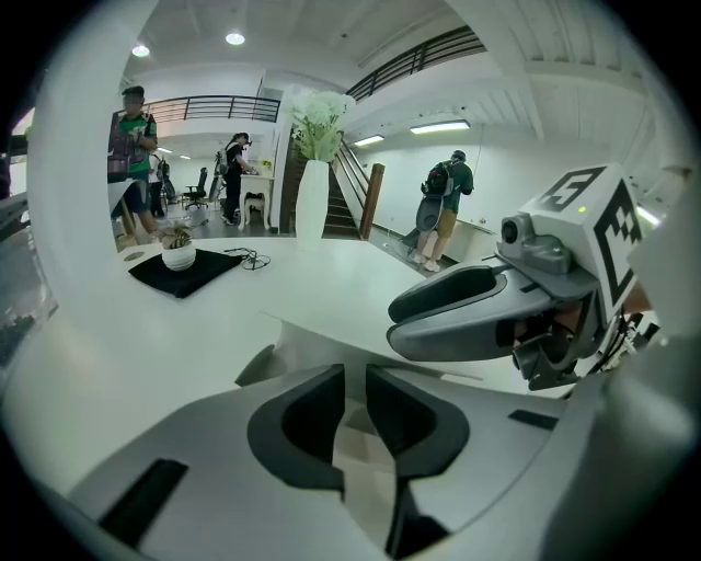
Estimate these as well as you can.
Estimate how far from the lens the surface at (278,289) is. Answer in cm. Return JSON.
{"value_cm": 24.0}
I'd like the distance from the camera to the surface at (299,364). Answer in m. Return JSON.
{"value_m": 0.142}
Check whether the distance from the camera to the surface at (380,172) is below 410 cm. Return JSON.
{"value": true}
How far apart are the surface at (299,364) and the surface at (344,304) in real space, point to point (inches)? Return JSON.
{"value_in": 4.6}
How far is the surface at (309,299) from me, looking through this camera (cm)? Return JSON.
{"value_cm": 23.5}
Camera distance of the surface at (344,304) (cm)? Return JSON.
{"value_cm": 24.3}
